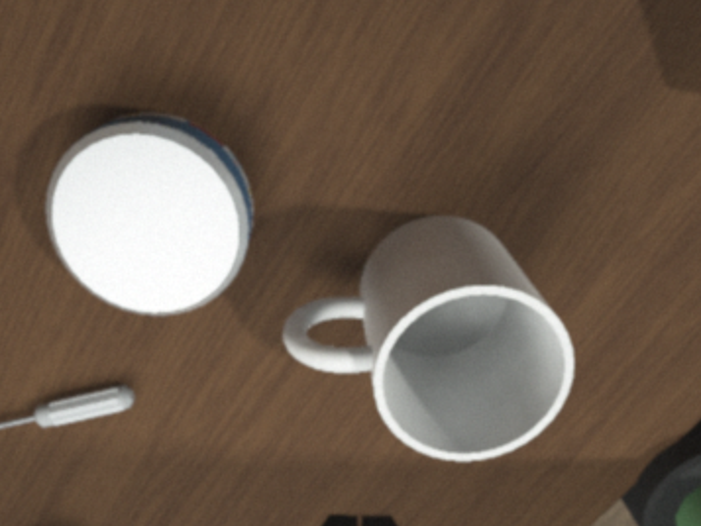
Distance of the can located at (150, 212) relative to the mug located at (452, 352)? approx 16.7 centimetres
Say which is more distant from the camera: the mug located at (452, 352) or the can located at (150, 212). The more distant is the mug.
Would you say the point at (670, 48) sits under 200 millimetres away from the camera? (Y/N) N.
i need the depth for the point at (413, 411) Its depth is about 29.7 centimetres.
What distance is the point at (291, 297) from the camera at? Maybe 34.5 centimetres.
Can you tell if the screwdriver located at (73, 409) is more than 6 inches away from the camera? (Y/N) Y.
